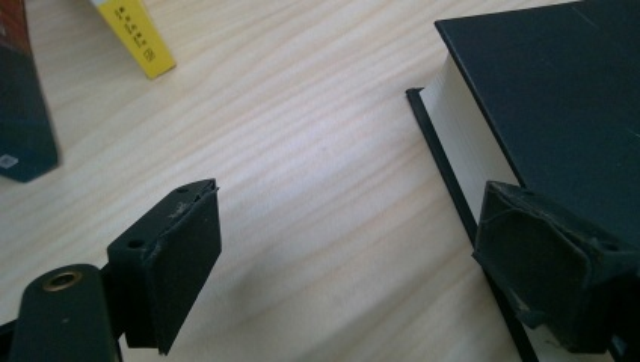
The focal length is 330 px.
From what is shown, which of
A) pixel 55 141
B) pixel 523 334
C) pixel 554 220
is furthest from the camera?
pixel 55 141

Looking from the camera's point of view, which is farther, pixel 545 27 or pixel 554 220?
pixel 545 27

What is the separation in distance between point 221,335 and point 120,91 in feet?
0.384

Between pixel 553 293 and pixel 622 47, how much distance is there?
0.105 meters

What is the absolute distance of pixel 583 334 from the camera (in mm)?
62

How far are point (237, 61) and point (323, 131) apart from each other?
5.8 centimetres

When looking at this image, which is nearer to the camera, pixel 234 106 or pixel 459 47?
pixel 459 47

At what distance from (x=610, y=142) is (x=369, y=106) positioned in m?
0.085

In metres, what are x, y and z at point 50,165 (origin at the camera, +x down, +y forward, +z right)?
(-0.006, 0.129, -0.107)

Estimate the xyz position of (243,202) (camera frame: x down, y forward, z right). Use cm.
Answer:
(0.8, 12.8, -2.9)

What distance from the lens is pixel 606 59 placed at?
11.4 cm

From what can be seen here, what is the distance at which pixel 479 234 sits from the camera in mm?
90

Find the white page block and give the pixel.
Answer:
(470, 144)

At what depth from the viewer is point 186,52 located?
0.160m

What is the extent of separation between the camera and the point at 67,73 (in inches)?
6.03

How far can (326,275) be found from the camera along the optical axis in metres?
0.116

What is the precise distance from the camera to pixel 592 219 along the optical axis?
0.079 meters

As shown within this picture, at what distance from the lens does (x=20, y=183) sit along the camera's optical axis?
0.129 meters
